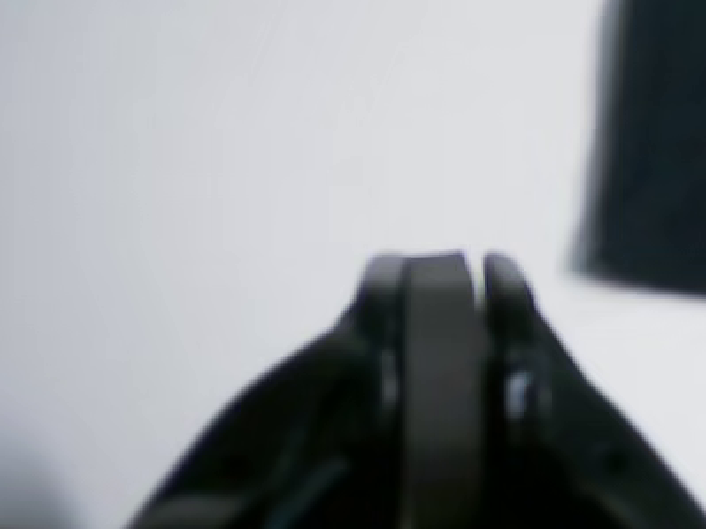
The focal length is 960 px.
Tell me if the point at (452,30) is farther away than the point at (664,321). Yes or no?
Yes
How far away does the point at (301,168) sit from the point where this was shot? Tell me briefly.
Approximately 29.5cm.
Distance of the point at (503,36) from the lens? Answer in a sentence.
It's 30.5cm away.
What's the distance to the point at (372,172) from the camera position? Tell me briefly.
Maybe 28.9cm.
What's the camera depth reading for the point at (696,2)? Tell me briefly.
Looks like 29.8cm.
